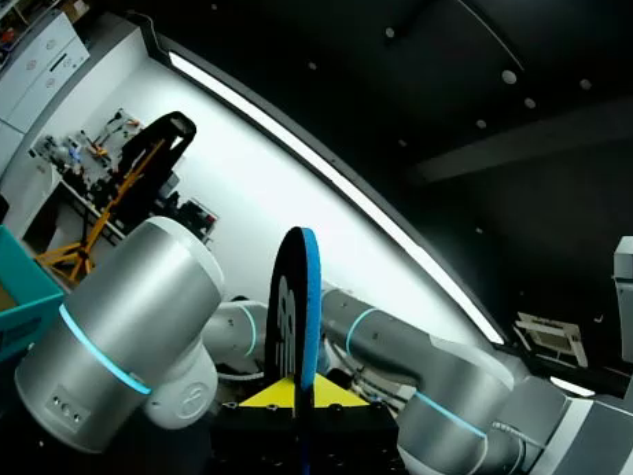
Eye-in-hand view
A string stretched from the point at column 556, row 258 to the point at column 313, row 62 would measure 349 cm.
The point at column 313, row 62 appears at a camera distance of 273 cm.
Between the point at column 151, row 116 and the point at column 146, row 272, the lens is nearest to the point at column 146, row 272.
Between the point at column 227, row 81 and the point at column 192, row 369, the object deeper in the scene is the point at column 227, row 81.
The camera sees the point at column 556, row 258 at a depth of 251 cm.
Going straight from the point at column 227, row 81 to the point at column 192, row 369 covers 310 cm.
The straight-line distance between the point at column 146, row 272 and the point at column 423, row 165 is 296 cm.
From the lens, the point at column 423, row 165 is about 276 cm away.
